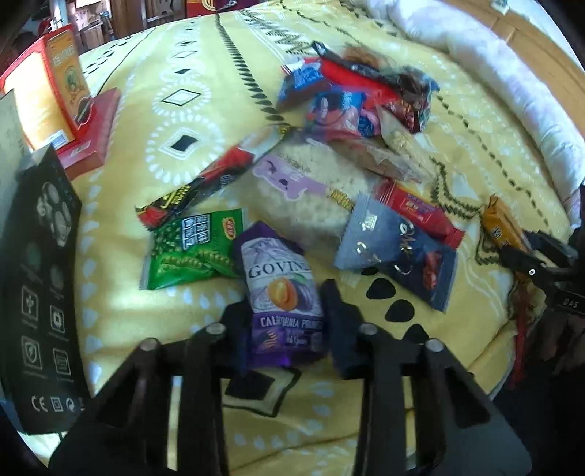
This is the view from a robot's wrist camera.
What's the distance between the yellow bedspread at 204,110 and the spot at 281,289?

8.0 inches

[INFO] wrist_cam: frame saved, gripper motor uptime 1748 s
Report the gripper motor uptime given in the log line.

The gripper motor uptime is 1748 s.

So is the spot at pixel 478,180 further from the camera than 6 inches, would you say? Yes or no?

yes

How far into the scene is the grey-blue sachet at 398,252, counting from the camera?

4.7 inches

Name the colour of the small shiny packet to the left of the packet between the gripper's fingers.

Green

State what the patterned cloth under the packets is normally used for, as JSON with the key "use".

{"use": "covering a bed or other surface"}

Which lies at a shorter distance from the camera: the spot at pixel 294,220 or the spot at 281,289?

the spot at 281,289

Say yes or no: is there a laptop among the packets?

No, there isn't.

